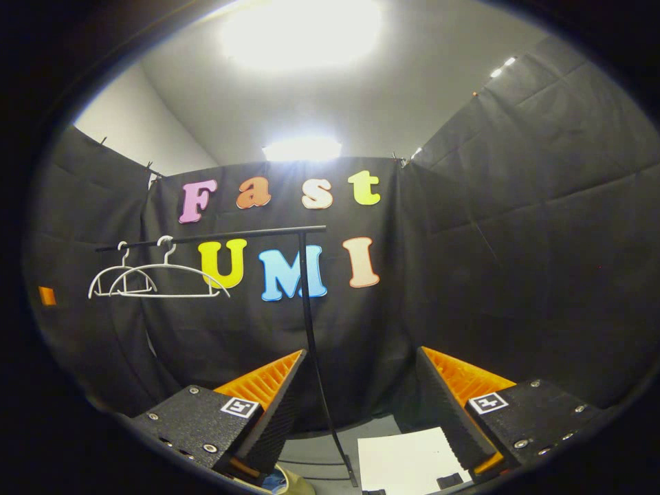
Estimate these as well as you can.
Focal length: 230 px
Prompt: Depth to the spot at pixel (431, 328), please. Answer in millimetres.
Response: 948 millimetres

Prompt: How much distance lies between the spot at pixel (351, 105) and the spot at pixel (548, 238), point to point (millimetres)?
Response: 2723 millimetres

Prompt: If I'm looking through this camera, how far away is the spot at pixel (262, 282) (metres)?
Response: 1.170 metres

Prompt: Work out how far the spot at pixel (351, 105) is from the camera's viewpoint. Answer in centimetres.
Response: 219.6 centimetres

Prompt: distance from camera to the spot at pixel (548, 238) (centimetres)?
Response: 35.3 centimetres

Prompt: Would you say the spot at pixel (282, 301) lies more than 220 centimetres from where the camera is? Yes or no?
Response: No

